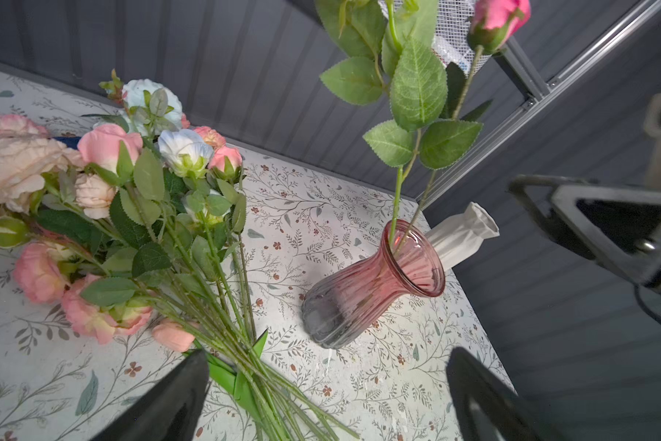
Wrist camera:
1. After rotating the picture half a turn, is the tall coral rose located at column 98, row 144 on the right or left of the pink vase?
right
2. Would a robot that believes the pink vase is further right than the tall coral rose located at column 98, row 144 in this view be mistaken?
no
3. If you spun the picture half a turn, which of the pink vase or the tall coral rose located at column 98, row 144 would sit lower in the frame?
the tall coral rose
